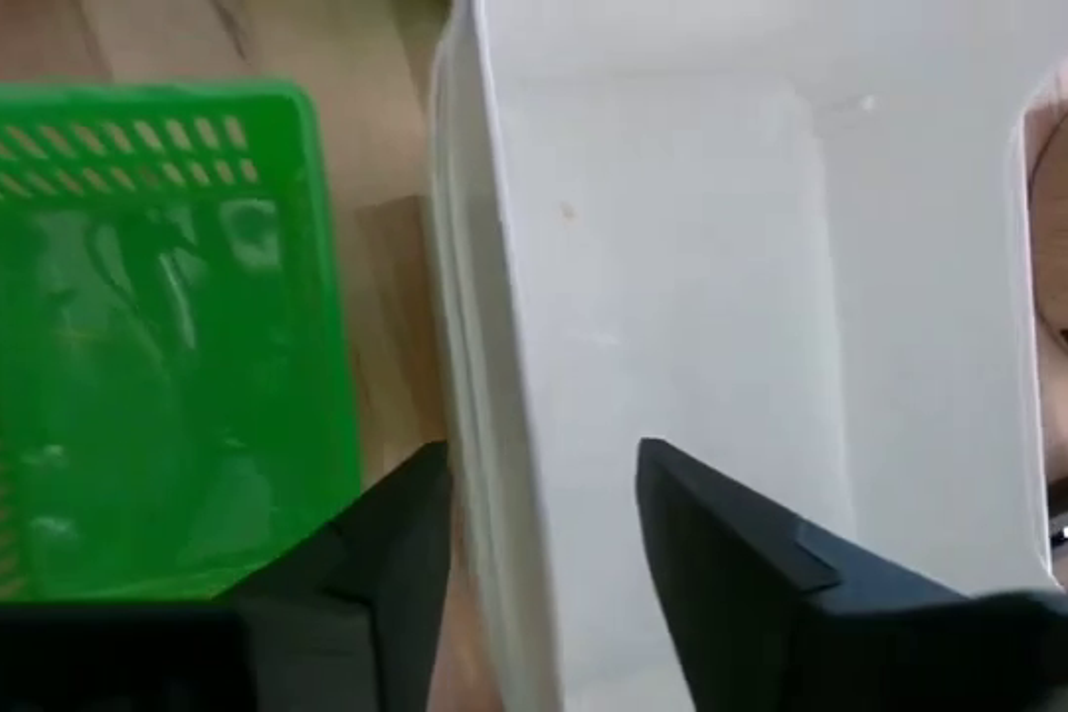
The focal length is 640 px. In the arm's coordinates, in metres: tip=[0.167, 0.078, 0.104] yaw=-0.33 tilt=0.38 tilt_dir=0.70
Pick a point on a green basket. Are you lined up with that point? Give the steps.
Green basket: at (103, 451)
Going straight down, the gripper lands at: (452, 399)
Offset right in the image ~ -0.110 m
Offset up in the image ~ -0.015 m
Image right, in the arm's axes = (cos(yaw), sin(yaw)) = (cos(-0.33), sin(-0.33)) = (0.946, -0.324)
Image up, in the arm's axes = (-sin(yaw), cos(yaw)) = (0.324, 0.946)
Move = offset right * image right + offset up * image up = -0.110 * (0.946, -0.324) + (-0.015) * (0.324, 0.946) = (-0.109, 0.021) m
New position = tip + move = (0.167, 0.078) + (-0.109, 0.021) = (0.058, 0.099) m
Distance to move = sqrt((-0.109)**2 + 0.021**2) = 0.111 m
Lined up (within 0.02 m)? 0.111 >= 0.02, so no
